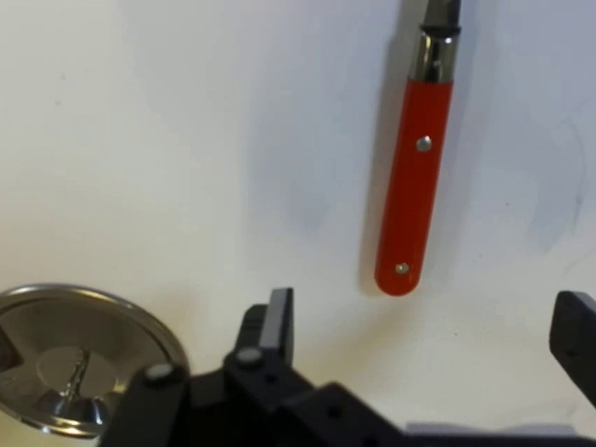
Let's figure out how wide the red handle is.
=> 17 mm
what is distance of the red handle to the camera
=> 196 mm
